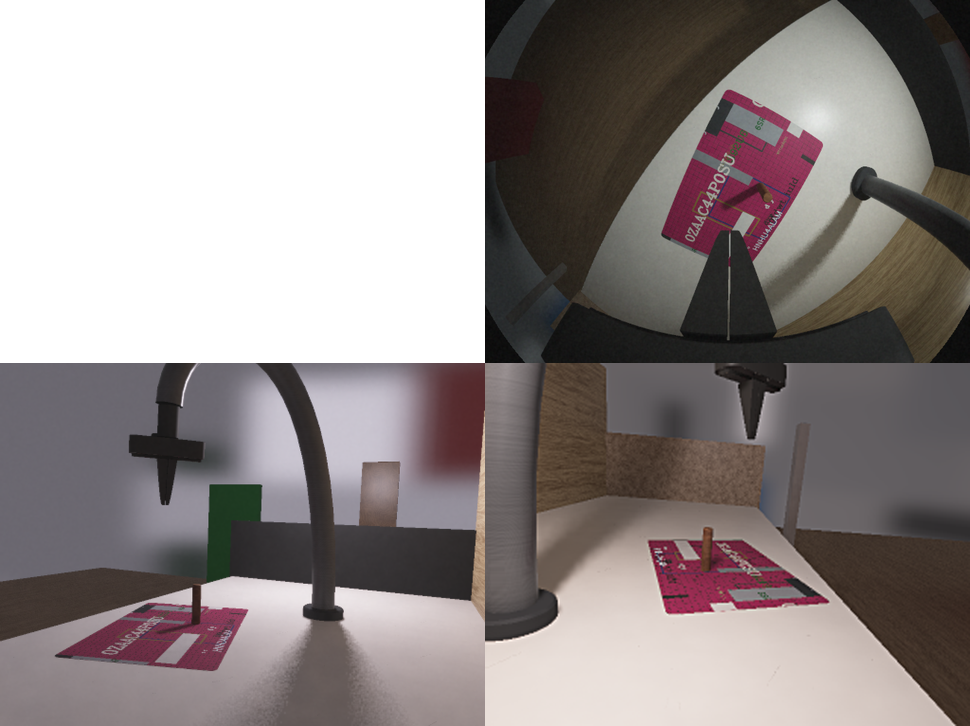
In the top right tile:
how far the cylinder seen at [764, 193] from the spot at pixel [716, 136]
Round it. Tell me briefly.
Just about 15 cm.
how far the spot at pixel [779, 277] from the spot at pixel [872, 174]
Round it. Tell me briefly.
Just about 39 cm.
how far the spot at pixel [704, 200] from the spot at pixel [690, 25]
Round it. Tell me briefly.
Just about 130 cm.
